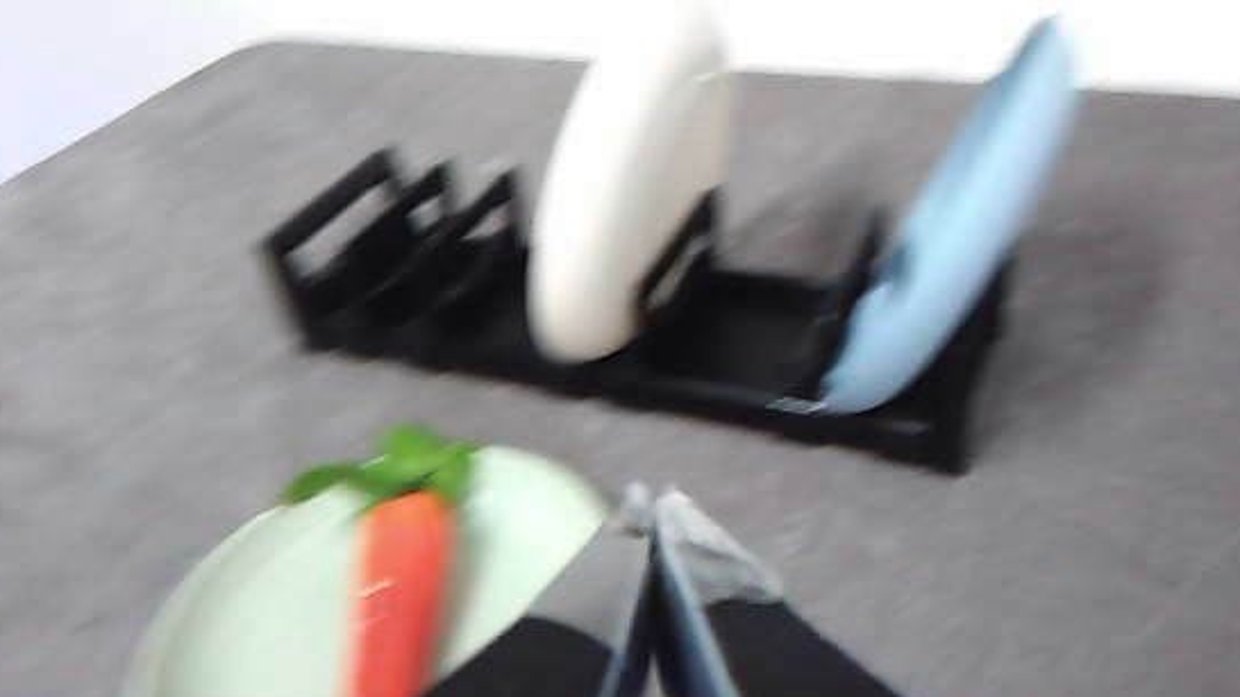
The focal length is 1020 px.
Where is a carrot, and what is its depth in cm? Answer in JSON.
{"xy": [407, 532], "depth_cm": 45.3}
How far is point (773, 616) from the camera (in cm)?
9.8
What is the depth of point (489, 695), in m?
0.082
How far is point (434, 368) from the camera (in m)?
0.589
